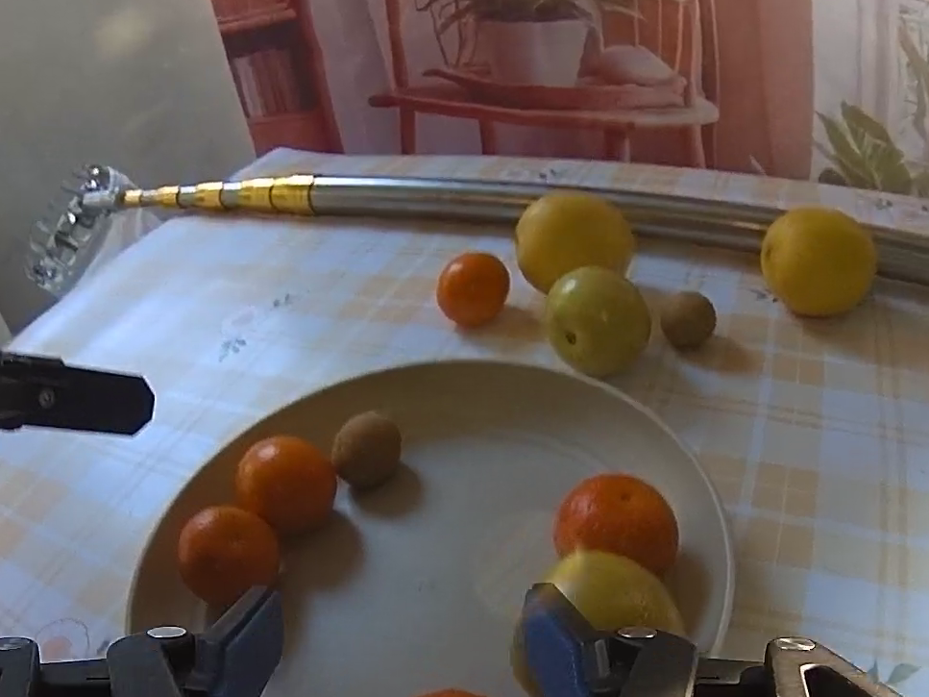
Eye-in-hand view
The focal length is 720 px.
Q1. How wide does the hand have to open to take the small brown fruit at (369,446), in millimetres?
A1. The small brown fruit at (369,446): about 29 mm.

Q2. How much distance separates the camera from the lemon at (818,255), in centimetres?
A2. Roughly 29.0 cm.

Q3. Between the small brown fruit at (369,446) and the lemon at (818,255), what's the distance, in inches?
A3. The distance is about 8.9 in.

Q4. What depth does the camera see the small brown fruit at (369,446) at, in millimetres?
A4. Close to 274 mm.

